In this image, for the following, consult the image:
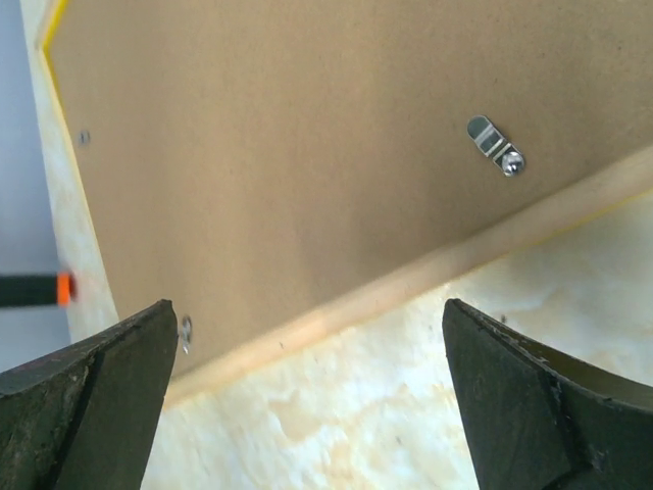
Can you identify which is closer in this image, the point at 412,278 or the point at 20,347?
the point at 412,278

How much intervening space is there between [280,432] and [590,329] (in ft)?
0.58

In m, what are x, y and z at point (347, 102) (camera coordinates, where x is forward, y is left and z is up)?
(0.200, -0.009, 0.064)

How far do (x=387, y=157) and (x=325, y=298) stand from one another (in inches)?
2.99

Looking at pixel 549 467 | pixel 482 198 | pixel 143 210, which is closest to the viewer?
pixel 549 467

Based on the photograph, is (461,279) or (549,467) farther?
(461,279)

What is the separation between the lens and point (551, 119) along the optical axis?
0.15m

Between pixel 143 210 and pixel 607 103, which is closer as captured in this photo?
pixel 607 103

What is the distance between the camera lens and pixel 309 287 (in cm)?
22.7

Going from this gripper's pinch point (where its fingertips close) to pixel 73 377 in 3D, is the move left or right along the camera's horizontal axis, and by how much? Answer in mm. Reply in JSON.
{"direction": "left", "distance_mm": 44}

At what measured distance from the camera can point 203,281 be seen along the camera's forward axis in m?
0.29

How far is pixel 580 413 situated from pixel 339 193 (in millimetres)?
149

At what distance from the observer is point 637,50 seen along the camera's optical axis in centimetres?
13.1

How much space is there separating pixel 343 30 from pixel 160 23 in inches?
6.16

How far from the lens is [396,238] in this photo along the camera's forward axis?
0.624 feet

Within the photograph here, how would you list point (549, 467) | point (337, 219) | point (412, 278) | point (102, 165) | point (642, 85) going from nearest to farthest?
point (549, 467), point (642, 85), point (412, 278), point (337, 219), point (102, 165)

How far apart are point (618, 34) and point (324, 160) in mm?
121

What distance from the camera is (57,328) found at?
48.7 cm

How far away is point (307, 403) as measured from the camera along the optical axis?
0.780 ft

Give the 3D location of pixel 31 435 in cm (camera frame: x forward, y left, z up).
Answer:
(7.2, 4.9, -3.2)

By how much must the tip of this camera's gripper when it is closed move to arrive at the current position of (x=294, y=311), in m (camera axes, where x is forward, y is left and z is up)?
(0.087, 0.012, -0.014)

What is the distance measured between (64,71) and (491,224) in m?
0.40

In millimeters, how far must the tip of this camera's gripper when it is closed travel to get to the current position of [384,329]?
63

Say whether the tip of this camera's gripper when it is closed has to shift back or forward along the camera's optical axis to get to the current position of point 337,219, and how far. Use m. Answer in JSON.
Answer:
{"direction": "forward", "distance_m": 0.062}

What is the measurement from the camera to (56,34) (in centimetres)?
39.1

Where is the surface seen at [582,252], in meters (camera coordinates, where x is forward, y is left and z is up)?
(0.147, -0.085, -0.003)

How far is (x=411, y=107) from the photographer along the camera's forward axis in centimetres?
18.0
